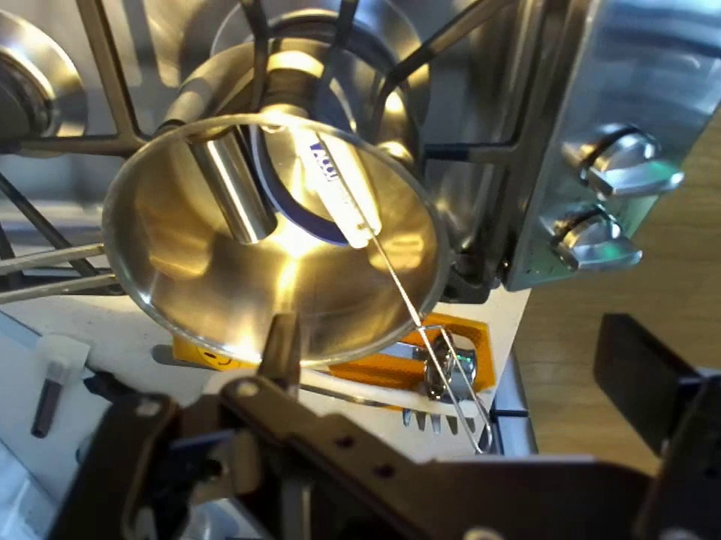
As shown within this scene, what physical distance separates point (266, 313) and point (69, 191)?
230 mm

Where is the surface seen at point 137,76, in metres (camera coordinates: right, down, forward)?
(-0.158, -0.137, 0.385)

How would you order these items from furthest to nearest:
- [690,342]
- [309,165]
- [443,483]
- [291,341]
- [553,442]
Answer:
[553,442], [690,342], [309,165], [291,341], [443,483]

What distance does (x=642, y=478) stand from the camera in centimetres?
9.5

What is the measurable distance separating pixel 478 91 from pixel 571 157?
0.249ft

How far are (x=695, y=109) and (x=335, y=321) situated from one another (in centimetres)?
27.6

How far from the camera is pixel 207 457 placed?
0.365 feet

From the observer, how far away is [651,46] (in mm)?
327

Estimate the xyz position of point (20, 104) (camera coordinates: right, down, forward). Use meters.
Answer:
(-0.231, -0.112, 0.366)

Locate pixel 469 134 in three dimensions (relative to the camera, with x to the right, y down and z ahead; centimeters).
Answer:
(7.7, -9.7, 39.7)

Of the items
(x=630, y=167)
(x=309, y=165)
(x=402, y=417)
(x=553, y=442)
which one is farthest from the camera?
(x=553, y=442)

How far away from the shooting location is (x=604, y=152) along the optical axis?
0.37 m

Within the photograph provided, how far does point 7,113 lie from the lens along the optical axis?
14.45 inches

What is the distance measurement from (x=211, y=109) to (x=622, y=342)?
0.694ft

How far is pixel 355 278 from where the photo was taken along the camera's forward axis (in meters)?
0.35

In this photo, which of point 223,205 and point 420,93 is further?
point 420,93

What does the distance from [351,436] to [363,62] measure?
0.861 feet

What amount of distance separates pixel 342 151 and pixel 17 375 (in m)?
0.50

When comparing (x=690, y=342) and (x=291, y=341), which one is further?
(x=690, y=342)

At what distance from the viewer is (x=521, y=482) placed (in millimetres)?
92

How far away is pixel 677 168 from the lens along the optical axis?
1.329 feet

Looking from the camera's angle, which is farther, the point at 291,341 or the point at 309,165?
the point at 309,165

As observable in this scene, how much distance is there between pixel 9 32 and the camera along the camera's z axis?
366mm
